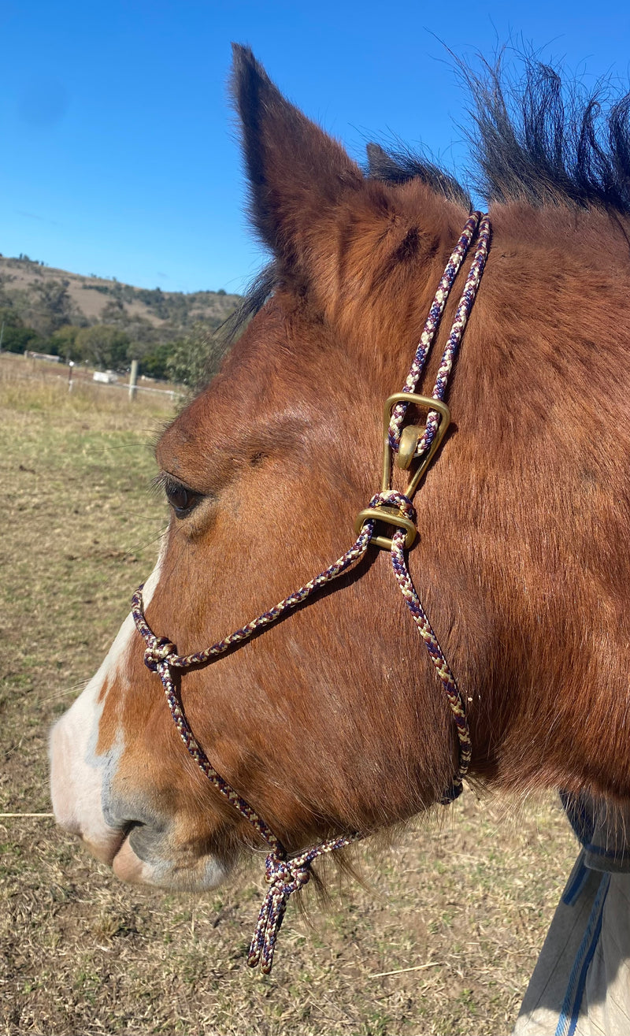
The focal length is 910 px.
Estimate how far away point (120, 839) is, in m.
0.862
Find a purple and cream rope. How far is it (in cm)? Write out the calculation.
Location: (354, 555)
Endpoints: (251, 963), (479, 213)
Span in the image = √((479 − 251)² + (963 − 213)²) = 784 px
Real span ≈ 64.4 cm
Depth = focal length × real span ÷ span in the image = 910 × 64.4 ÷ 784 = 74.8 cm
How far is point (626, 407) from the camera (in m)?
0.668
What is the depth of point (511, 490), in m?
0.673
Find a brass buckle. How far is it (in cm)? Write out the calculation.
Location: (404, 462)
Endpoints: (379, 545), (423, 395)
Span in the image = √((423 − 379)² + (545 − 395)²) = 156 px
Real span ≈ 11.6 cm
Depth = focal length × real span ÷ span in the image = 910 × 11.6 ÷ 156 = 67.7 cm
